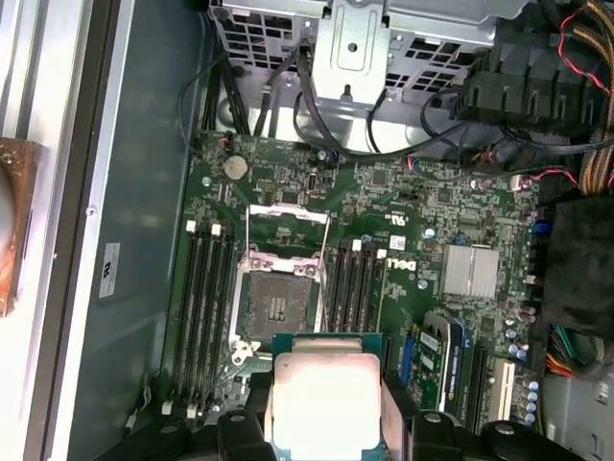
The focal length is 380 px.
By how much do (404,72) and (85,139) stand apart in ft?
0.802

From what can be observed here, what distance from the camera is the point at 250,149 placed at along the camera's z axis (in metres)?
0.327

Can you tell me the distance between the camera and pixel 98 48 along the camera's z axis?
175mm

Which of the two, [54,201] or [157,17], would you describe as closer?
[157,17]

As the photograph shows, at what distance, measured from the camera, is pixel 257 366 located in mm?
320

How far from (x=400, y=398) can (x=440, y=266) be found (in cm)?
22.0

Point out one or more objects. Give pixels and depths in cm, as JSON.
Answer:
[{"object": "cpu", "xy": [326, 394], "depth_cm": 14.7}, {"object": "open socket", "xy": [279, 299], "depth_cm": 32.1}]

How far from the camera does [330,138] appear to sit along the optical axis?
285 millimetres

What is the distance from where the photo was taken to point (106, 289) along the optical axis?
0.690ft

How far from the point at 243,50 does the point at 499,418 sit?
37.1 cm

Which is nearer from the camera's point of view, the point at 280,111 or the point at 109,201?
the point at 109,201

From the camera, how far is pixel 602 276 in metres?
0.250

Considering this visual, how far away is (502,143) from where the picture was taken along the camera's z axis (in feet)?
1.050

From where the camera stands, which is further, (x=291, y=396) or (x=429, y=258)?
(x=429, y=258)

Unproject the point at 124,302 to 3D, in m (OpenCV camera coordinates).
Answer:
(-0.113, 0.042, 0.237)

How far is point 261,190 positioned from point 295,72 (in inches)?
4.37

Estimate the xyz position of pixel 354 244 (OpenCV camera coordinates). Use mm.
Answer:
(40, 8, 308)

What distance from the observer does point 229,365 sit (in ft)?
1.048
